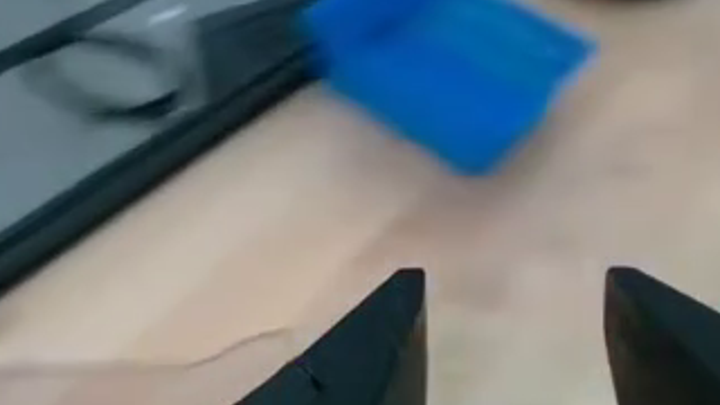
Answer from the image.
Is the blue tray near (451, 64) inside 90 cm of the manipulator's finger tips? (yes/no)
yes
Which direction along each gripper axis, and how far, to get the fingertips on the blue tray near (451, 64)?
left by 0.7 cm, down by 5.5 cm, forward by 41.6 cm
